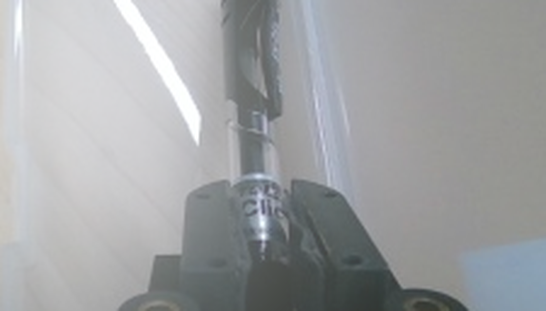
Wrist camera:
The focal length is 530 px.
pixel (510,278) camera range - 15.8 centimetres
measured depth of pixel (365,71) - 16.7 centimetres
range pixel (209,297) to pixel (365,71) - 11.1 centimetres
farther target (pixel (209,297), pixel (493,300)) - Pixel (493,300)
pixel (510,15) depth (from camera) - 19.8 centimetres
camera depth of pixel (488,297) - 15.3 centimetres
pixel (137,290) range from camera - 12.0 centimetres
